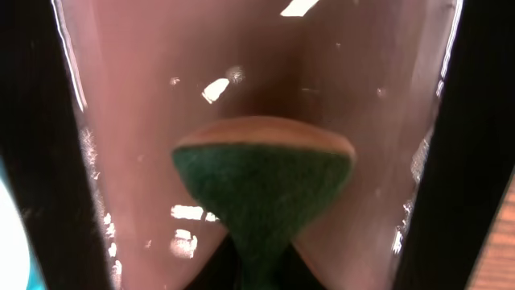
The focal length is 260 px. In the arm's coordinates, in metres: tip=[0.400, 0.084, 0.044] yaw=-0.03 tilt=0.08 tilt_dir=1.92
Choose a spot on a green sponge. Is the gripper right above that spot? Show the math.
Green sponge: at (265, 185)
Where the gripper would land: (257, 180)
Gap right in the picture ~ 0.003 m
Gap up in the picture ~ 0.031 m
Picture right, in the arm's axes = (cos(yaw), sin(yaw)) = (cos(-0.03), sin(-0.03)) = (1.000, -0.030)
Picture up, in the arm's axes = (-sin(yaw), cos(yaw)) = (0.030, 1.000)
Move = gap right * picture right + gap up * picture up = 0.003 * (1.000, -0.030) + 0.031 * (0.030, 1.000) = (0.004, 0.031) m
Target = tip + move = (0.400, 0.084) + (0.004, 0.031) = (0.404, 0.115) m
Distance to move = sqrt(0.004**2 + 0.031**2) = 0.031 m
Lined up (within 0.02 m)? 0.031 >= 0.02, so no
